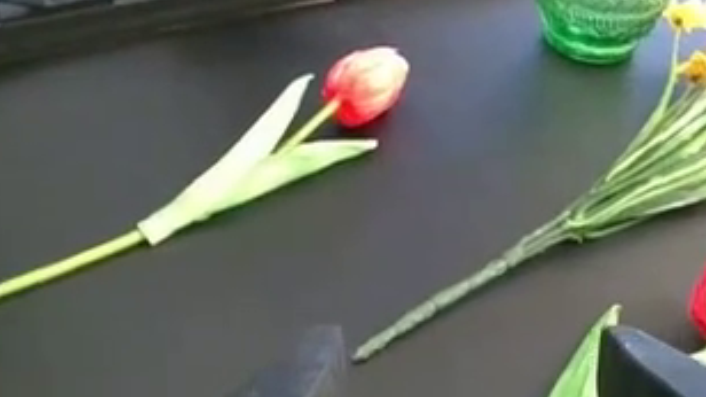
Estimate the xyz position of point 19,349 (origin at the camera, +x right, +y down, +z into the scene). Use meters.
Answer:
(-0.119, 0.055, 0.276)

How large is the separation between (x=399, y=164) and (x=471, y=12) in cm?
15.7

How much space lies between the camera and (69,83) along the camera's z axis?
408 mm

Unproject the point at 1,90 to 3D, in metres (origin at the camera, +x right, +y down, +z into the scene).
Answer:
(-0.182, -0.056, 0.405)

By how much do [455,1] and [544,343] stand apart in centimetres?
27.1

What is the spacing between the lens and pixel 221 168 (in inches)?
13.05

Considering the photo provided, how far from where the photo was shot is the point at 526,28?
448 mm

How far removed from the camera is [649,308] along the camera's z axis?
0.922ft

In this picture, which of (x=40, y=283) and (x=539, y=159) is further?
(x=539, y=159)

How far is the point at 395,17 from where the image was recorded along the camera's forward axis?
46.0cm

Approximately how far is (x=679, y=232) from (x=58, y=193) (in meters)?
0.274

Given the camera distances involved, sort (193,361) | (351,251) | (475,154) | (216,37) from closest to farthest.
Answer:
(193,361)
(351,251)
(475,154)
(216,37)

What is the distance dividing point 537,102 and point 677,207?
0.098 meters

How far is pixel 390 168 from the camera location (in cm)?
35.0

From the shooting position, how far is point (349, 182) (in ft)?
1.128

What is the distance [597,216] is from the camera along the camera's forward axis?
11.97 inches

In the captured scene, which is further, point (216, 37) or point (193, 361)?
point (216, 37)

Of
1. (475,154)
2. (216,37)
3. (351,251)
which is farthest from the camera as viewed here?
(216,37)

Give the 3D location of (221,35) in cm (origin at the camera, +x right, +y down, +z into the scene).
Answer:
(-7.5, -9.4, 44.4)

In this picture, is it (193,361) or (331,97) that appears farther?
(331,97)

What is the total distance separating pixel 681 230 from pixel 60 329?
25.6 centimetres

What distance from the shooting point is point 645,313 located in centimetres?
28.0

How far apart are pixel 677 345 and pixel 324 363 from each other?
0.722 ft
